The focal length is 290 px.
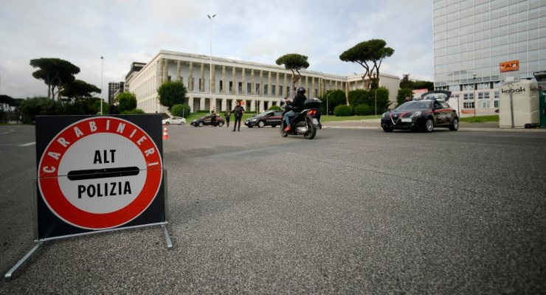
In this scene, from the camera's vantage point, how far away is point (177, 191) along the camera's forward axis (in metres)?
3.80

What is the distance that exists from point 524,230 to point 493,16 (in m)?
91.0

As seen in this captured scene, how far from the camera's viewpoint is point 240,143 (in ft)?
33.0

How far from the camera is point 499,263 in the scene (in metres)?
1.72

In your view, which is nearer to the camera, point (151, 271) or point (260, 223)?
point (151, 271)

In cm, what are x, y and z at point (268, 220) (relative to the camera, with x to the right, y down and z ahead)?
(-4, 65, 262)

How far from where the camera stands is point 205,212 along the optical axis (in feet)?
9.48

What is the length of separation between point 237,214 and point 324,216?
822mm

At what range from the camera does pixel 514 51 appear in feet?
222

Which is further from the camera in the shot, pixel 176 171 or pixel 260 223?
pixel 176 171

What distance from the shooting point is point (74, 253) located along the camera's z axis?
206 cm

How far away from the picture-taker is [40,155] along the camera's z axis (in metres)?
2.15

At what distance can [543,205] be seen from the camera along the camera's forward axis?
9.18 feet

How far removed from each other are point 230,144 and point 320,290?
8585mm

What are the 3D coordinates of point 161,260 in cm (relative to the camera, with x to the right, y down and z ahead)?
(-73, 74, 190)

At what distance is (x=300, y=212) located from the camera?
284cm

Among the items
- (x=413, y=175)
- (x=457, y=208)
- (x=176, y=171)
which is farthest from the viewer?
(x=176, y=171)

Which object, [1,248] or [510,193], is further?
[510,193]

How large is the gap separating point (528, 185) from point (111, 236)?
4.58 meters

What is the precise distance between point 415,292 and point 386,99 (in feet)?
167

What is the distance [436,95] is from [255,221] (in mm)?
29956

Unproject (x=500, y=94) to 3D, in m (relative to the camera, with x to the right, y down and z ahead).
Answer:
(11.07, -2.57, 14.12)

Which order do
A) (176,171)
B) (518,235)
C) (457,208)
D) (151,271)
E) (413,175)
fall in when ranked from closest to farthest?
1. (151,271)
2. (518,235)
3. (457,208)
4. (413,175)
5. (176,171)
